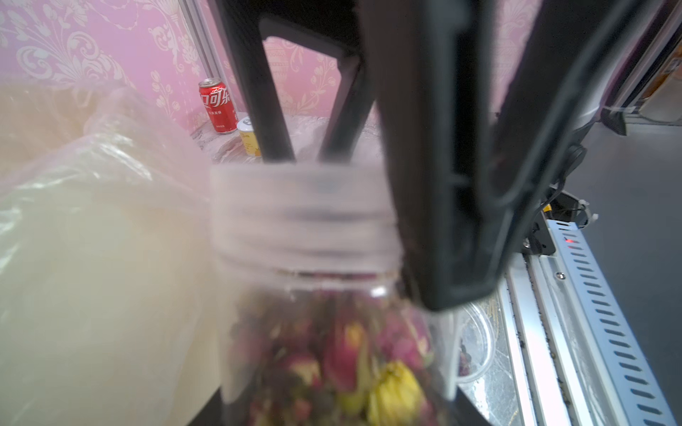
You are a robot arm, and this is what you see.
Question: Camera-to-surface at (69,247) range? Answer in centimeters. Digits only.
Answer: 7.6

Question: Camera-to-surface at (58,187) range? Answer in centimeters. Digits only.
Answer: 7.3

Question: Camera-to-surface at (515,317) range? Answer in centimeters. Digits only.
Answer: 29.8

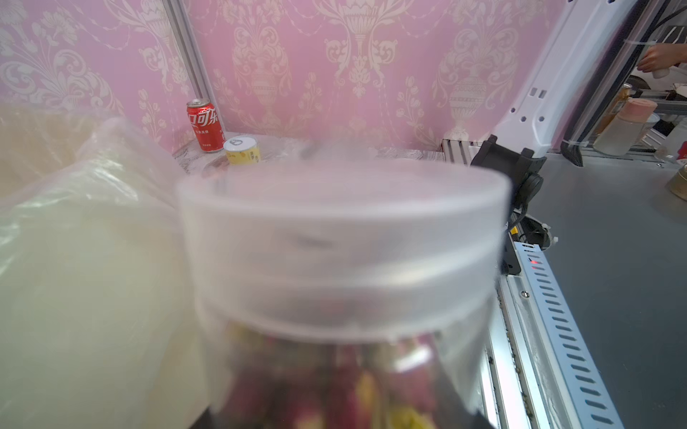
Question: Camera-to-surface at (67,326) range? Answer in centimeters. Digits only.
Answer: 8.7

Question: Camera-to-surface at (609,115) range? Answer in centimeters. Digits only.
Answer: 57.4

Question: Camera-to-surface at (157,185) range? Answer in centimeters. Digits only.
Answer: 11.9

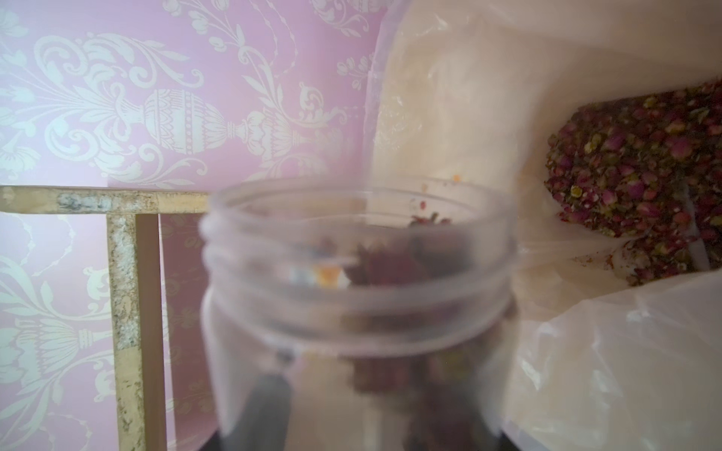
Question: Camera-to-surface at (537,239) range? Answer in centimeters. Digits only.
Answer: 27.2

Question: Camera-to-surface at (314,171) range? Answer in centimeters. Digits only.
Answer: 47.6

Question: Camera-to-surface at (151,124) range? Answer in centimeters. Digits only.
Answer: 33.9

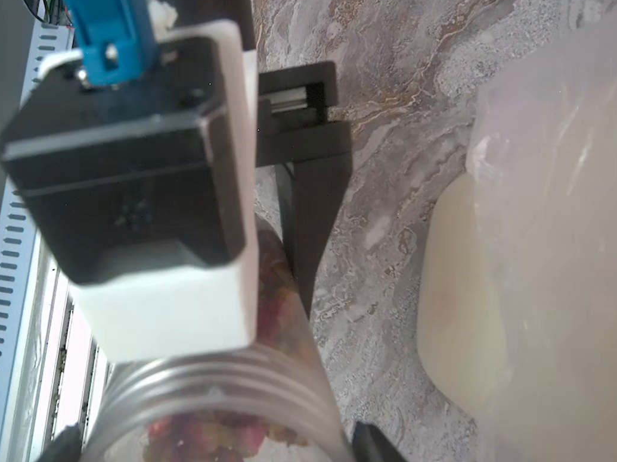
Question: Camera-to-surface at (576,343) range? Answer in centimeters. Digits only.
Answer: 15.9

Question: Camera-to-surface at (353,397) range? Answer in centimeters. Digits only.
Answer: 36.2

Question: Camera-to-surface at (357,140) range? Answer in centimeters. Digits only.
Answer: 38.7

